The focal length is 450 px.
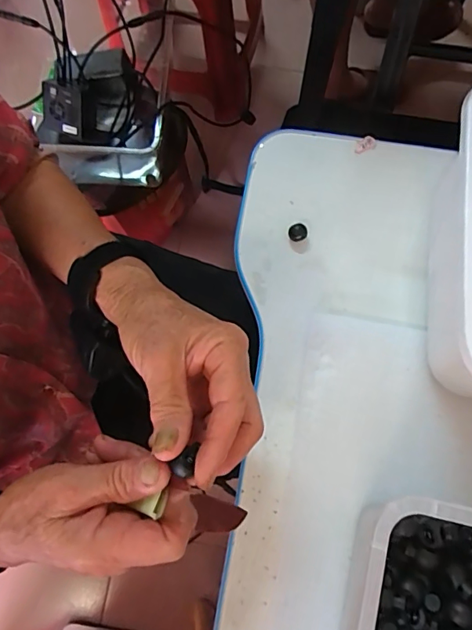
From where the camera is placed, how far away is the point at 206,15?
919mm

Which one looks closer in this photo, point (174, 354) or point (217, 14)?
point (174, 354)

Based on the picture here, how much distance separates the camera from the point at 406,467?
1.243 ft

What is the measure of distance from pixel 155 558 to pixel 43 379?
0.210 metres

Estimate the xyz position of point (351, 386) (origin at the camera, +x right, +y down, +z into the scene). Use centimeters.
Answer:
(10.2, 6.2, 39.5)

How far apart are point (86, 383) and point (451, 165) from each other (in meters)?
0.432

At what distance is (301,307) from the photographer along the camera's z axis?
16.36 inches

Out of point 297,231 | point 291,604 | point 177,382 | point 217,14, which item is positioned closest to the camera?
point 177,382

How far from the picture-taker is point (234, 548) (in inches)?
14.87

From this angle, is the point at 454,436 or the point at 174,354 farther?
the point at 454,436

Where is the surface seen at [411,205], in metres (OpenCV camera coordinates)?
(0.171, -0.106, 0.437)

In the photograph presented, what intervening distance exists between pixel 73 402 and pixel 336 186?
0.327 metres

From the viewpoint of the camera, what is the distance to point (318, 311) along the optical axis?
0.414 metres

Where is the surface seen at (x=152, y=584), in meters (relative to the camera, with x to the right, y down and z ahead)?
(-0.183, 0.588, 0.983)

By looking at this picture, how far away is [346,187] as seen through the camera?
0.448 meters

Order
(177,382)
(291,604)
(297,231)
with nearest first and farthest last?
(177,382)
(291,604)
(297,231)

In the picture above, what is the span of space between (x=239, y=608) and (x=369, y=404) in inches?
7.86

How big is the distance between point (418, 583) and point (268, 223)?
31.3cm

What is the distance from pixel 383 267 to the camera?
0.425 metres

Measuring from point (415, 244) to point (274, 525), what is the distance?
0.283 meters

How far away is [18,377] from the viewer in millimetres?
369

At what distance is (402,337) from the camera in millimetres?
403

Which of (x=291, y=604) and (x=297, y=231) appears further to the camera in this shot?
(x=297, y=231)
